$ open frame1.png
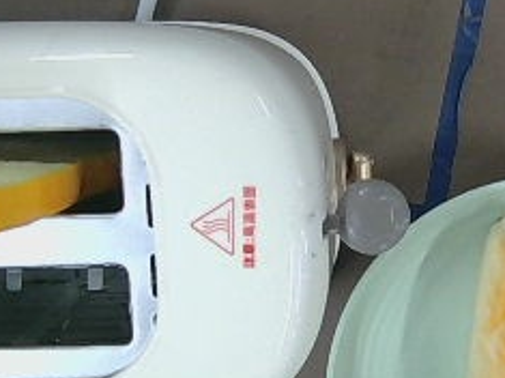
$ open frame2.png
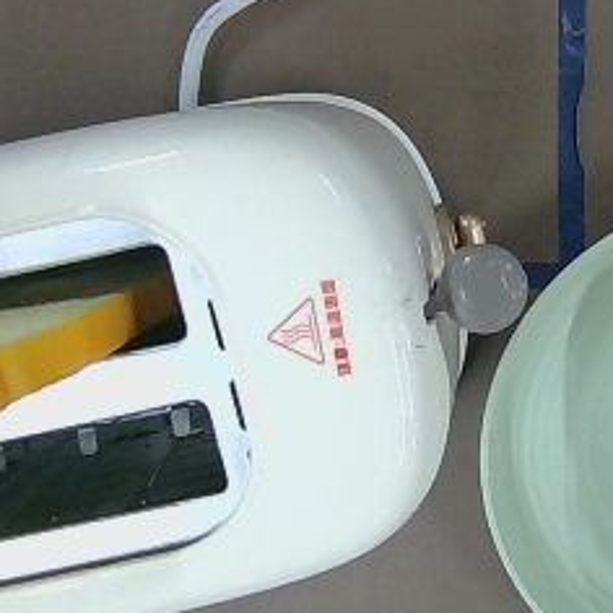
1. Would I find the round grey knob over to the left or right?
right
